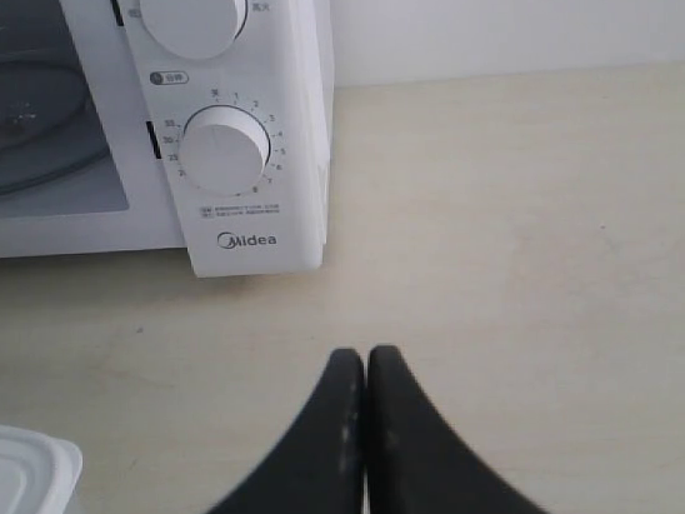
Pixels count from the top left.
1. What's the left-right and up-down distance between where the gripper is pointing and the container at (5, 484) (centimeters)? A rough figure will do. Spell it out.
Left twelve centimetres; down eight centimetres.
2. Is the container beyond where the jaws end up after a 11 centimetres advance along their pointing direction?
No.
